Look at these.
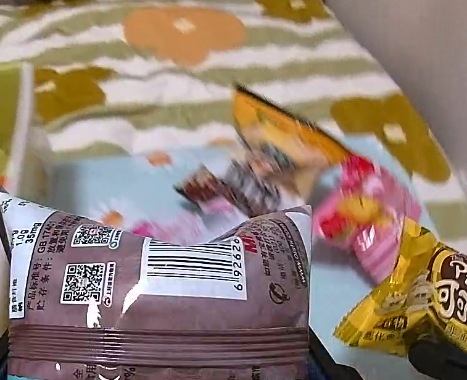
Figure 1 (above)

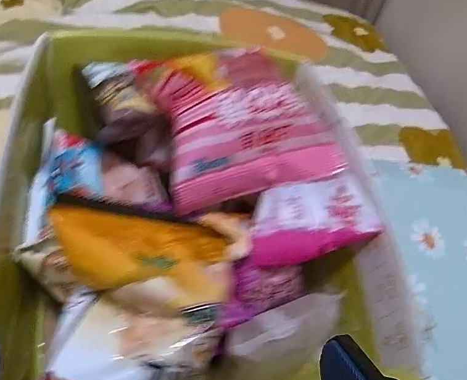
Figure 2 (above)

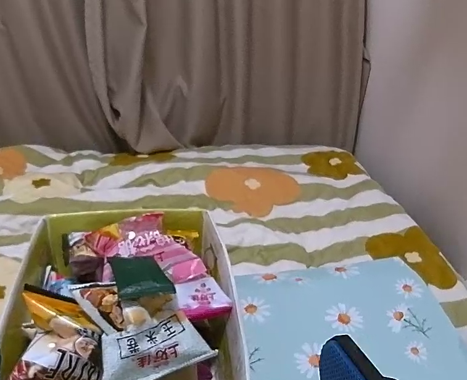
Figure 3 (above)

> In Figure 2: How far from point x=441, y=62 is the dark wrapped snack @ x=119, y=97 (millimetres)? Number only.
1236
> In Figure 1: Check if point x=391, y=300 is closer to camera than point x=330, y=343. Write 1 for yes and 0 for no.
1
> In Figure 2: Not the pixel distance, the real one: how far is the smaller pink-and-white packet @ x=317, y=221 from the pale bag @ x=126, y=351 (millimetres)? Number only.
152
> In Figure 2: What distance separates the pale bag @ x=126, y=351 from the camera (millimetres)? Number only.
138
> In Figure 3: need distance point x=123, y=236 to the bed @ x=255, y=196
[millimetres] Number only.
791
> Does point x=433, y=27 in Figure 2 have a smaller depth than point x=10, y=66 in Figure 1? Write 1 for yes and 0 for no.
0
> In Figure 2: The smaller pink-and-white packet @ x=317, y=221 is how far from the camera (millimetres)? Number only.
246
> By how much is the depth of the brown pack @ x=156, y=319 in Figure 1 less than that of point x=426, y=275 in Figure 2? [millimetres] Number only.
327
